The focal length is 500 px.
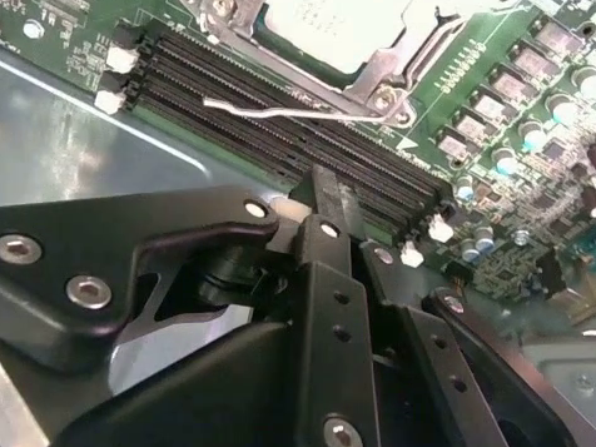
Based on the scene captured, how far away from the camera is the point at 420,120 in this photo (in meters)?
0.203

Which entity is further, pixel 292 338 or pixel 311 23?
pixel 311 23

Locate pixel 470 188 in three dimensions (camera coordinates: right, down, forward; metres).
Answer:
(0.073, -0.015, 0.212)

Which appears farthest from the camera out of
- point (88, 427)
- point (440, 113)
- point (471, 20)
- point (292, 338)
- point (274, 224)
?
point (440, 113)

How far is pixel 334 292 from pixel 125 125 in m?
0.159

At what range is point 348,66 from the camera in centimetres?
18.4

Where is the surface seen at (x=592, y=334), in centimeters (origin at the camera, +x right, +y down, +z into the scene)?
(12.8, 4.8, 21.5)

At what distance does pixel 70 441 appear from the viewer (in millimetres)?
55

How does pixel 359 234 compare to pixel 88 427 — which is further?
pixel 359 234

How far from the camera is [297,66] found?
19.0cm

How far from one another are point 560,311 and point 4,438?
0.232 meters

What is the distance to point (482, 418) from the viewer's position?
7.8 centimetres

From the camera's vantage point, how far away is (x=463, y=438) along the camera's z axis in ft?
0.236

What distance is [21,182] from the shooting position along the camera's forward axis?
0.175 m

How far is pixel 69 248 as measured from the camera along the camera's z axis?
74 millimetres

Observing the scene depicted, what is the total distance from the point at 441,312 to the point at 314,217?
0.122 ft

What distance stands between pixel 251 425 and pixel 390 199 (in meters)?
0.173

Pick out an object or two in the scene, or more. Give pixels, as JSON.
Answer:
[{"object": "thin wire lever", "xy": [253, 113]}]
